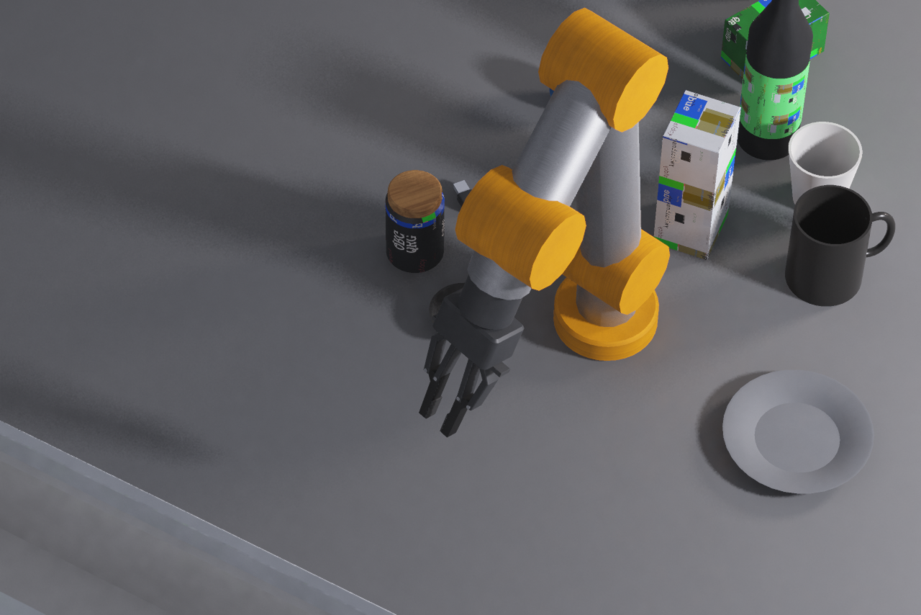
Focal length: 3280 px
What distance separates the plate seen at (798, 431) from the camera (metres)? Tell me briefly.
In this image, the depth of the plate seen at (798, 431) is roughly 3.74 metres.
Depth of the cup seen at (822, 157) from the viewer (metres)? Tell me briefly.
From where the picture was taken, the cup seen at (822, 157) is about 3.94 metres away.
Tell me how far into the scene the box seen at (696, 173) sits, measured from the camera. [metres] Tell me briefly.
The box seen at (696, 173) sits 3.78 metres from the camera.
